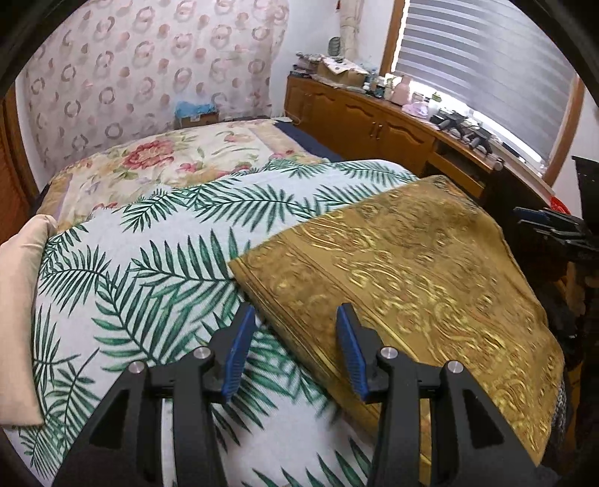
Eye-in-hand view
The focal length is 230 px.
Input: Hey, which is nearer the camera, the surface at [244, 205] or the surface at [294, 345]?
Output: The surface at [294, 345] is the nearer one.
Input: Hey, which is nearer the camera, the surface at [442, 107] or the surface at [252, 82]?
Output: The surface at [442, 107] is the nearer one.
Input: Hey, which is nearer the camera, the surface at [363, 417] or the surface at [397, 341]?
Output: The surface at [363, 417] is the nearer one.
Input: From this vantage point, how far off is the surface at [217, 81]?
Output: 1435 mm or so.
Input: Work out how far the surface at [252, 82] is from the surface at [397, 341].
Output: About 2133 mm, straight-line.
Input: how far away is the surface at [363, 417] from the surface at [294, 345]
Output: 66 mm
